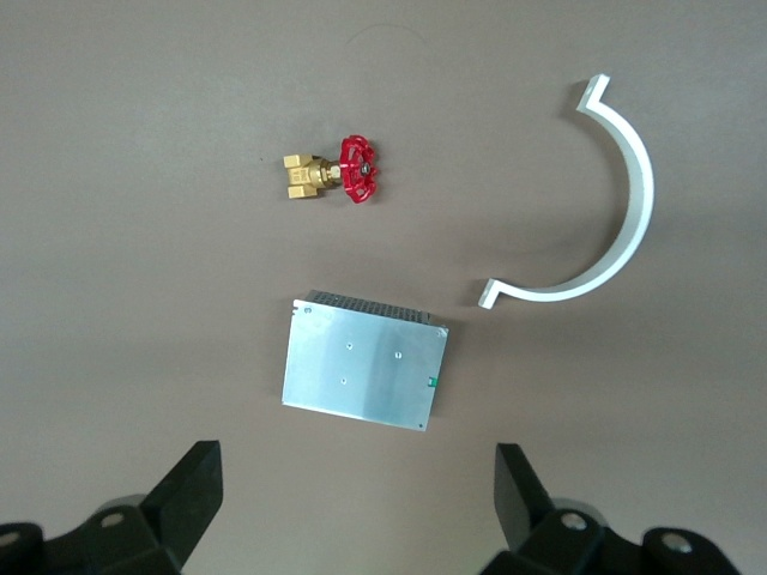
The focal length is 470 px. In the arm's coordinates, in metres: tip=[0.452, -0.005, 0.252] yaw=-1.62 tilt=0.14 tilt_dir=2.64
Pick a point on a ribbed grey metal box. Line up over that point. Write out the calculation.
Ribbed grey metal box: at (363, 358)
Going straight down, the gripper lands at: (394, 299)
Gap right in the image ~ -0.025 m
Gap up in the image ~ -0.043 m
Image right, in the arm's axes = (cos(yaw), sin(yaw)) = (cos(-1.62), sin(-1.62)) = (-0.049, -0.999)
Image up, in the arm's axes = (-sin(yaw), cos(yaw)) = (0.999, -0.049)
Move = gap right * image right + gap up * image up = -0.025 * (-0.049, -0.999) + (-0.043) * (0.999, -0.049) = (-0.042, 0.027) m
Goal = tip + move = (0.452, -0.005) + (-0.042, 0.027) = (0.410, 0.022) m
Distance to move = sqrt((-0.042)**2 + 0.027**2) = 0.050 m
Lined up to begin with (within 0.02 m)? 0.050 >= 0.02, so no
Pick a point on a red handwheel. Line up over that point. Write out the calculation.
Red handwheel: at (357, 170)
Going straight down, the gripper lands at: (394, 299)
Gap right in the image ~ -0.024 m
Gap up in the image ~ 0.111 m
Image right, in the arm's axes = (cos(yaw), sin(yaw)) = (cos(-1.62), sin(-1.62)) = (-0.049, -0.999)
Image up, in the arm's axes = (-sin(yaw), cos(yaw)) = (0.999, -0.049)
Move = gap right * image right + gap up * image up = -0.024 * (-0.049, -0.999) + 0.111 * (0.999, -0.049) = (0.112, 0.019) m
Goal = tip + move = (0.452, -0.005) + (0.112, 0.019) = (0.564, 0.014) m
Distance to move = sqrt(0.112**2 + 0.019**2) = 0.114 m
Lined up to begin with (within 0.02 m)? 0.114 >= 0.02, so no
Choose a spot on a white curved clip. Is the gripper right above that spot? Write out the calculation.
White curved clip: at (611, 120)
Going straight down, the gripper lands at: (394, 299)
Gap right in the image ~ 0.166 m
Gap up in the image ~ 0.144 m
Image right, in the arm's axes = (cos(yaw), sin(yaw)) = (cos(-1.62), sin(-1.62)) = (-0.049, -0.999)
Image up, in the arm's axes = (-sin(yaw), cos(yaw)) = (0.999, -0.049)
Move = gap right * image right + gap up * image up = 0.166 * (-0.049, -0.999) + 0.144 * (0.999, -0.049) = (0.136, -0.173) m
Goal = tip + move = (0.452, -0.005) + (0.136, -0.173) = (0.588, -0.178) m
Distance to move = sqrt(0.136**2 + (-0.173)**2) = 0.220 m
Lined up (within 0.02 m)? 0.220 >= 0.02, so no
